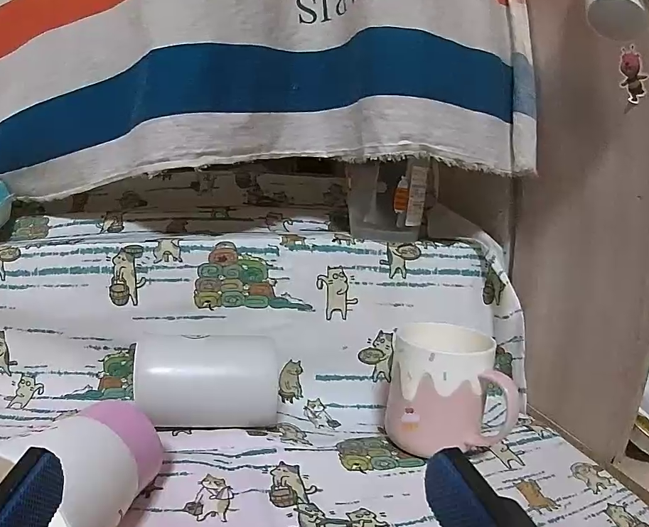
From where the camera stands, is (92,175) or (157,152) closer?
(157,152)

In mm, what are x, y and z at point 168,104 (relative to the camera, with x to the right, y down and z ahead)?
(-126, -140, 340)

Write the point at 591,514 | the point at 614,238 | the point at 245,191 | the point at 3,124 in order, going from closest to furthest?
the point at 591,514 < the point at 614,238 < the point at 3,124 < the point at 245,191

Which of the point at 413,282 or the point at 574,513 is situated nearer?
the point at 574,513

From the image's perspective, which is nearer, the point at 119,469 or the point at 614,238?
the point at 119,469

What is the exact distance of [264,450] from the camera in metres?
0.309

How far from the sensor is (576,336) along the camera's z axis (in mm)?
373

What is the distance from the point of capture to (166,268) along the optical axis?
382mm

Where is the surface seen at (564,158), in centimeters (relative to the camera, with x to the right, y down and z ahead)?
(24.5, -11.2, 38.7)

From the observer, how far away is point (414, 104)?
13.96 inches

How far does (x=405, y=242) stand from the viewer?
447 mm

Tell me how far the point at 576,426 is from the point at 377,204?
29.4 centimetres

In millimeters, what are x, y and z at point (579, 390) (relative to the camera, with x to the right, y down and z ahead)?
(252, 109, 359)

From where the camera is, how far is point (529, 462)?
31.2 cm

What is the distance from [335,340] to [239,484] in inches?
7.45

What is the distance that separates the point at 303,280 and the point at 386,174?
131mm

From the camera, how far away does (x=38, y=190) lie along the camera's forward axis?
0.407 meters

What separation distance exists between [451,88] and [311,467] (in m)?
0.339

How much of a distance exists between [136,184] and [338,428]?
1.248 feet

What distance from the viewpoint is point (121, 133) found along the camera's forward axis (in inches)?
14.97

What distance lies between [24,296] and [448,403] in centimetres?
38.5

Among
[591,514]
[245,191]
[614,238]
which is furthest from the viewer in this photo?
[245,191]

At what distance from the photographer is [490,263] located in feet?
1.504
